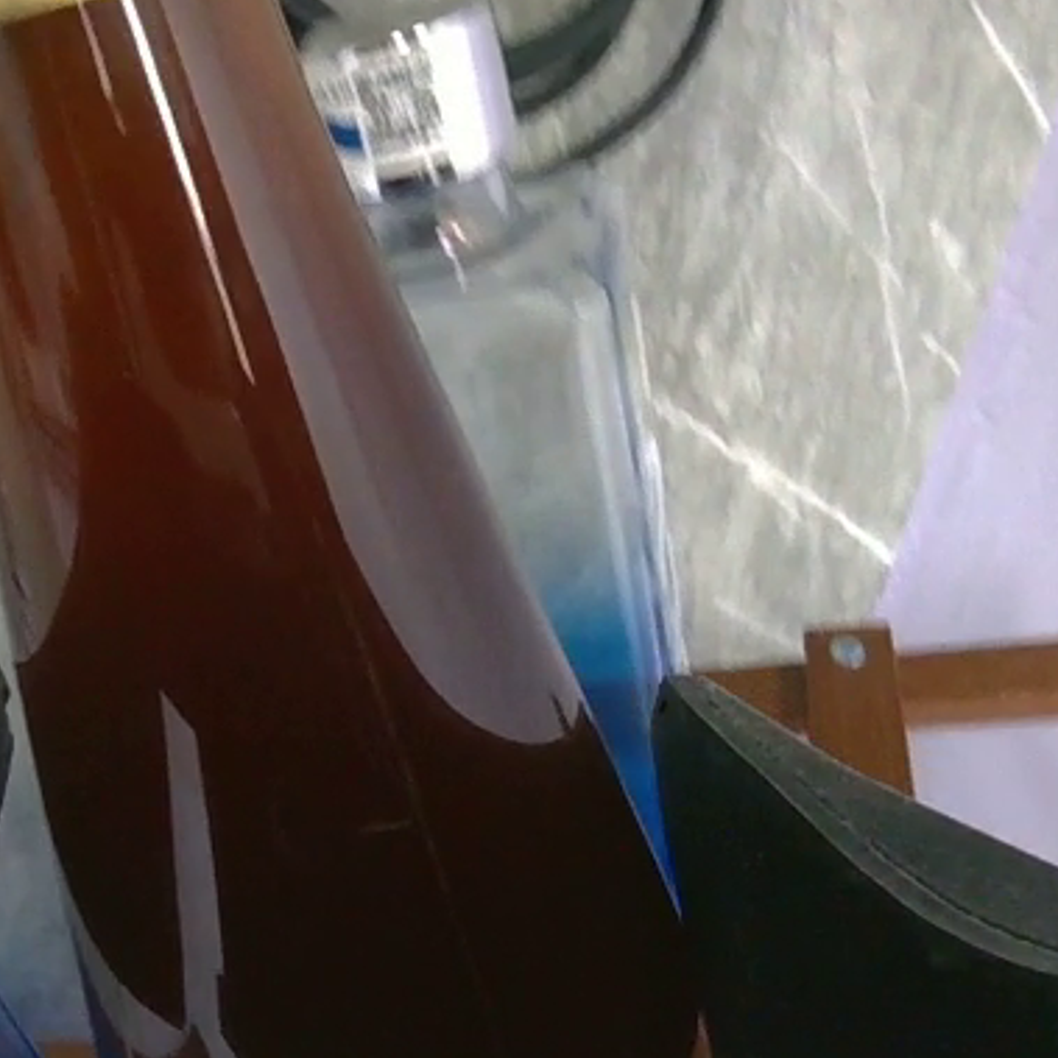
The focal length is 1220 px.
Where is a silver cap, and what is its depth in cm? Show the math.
Location: (408, 79)
Edge pixels: (395, 23), (432, 184)
Size in pixels = √((432 − 395)² + (184 − 23)²) = 165 px
Real size ≈ 2.2 cm
Distance from the camera = focal length × real size ÷ size in pixels = 1220 × 2.2 ÷ 165 = 16.3 cm
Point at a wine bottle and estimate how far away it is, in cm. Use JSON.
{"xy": [375, 911], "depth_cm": 10.4}
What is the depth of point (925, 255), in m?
0.380
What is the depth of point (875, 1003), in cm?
8.2
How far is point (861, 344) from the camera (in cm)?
37.9
